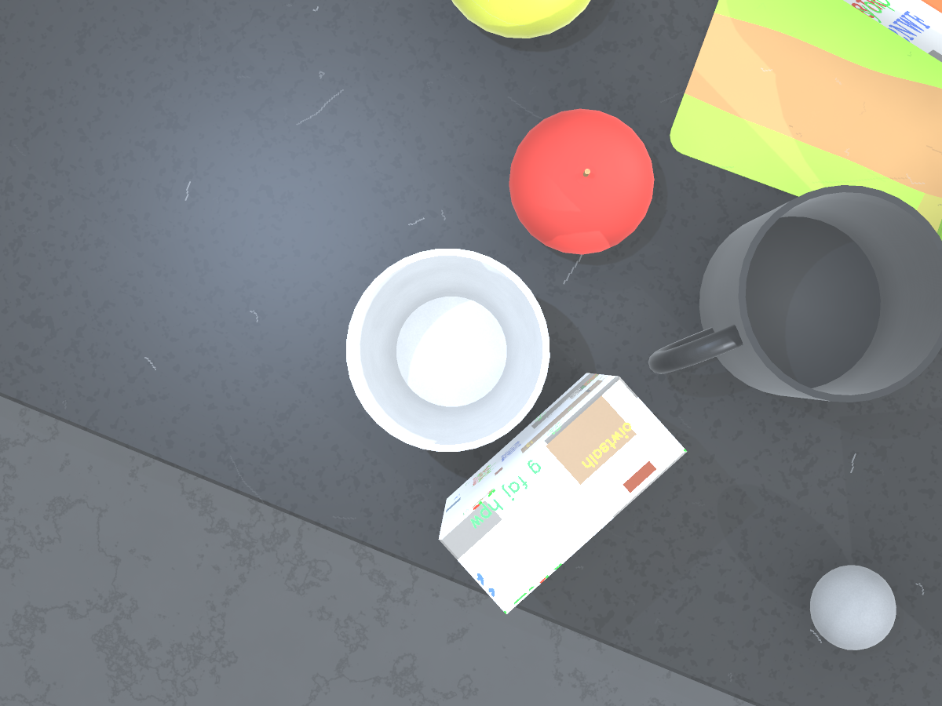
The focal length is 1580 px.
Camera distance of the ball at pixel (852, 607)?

28.7 in

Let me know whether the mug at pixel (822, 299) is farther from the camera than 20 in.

yep

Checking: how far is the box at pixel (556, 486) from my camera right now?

23.3 in

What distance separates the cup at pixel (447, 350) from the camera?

30.1 in

